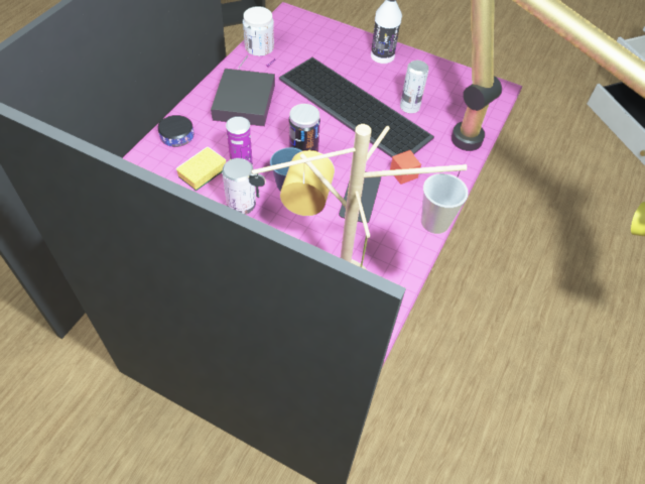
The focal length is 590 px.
Input: How far apart are the can at pixel 175,130 and the cup at pixel 444,195 in real space, point to point?
Output: 0.76 metres
Input: Give the depth of the jar at pixel 258,31 relative to the camera.
Output: 1.60 metres
Input: Given the cup at pixel 444,195 and the can at pixel 175,130, return the one closer to the camera.
Output: The cup
Input: Tell me how far into the scene the spot at pixel 425,444 sits, measured from the camera.
Output: 1.79 metres
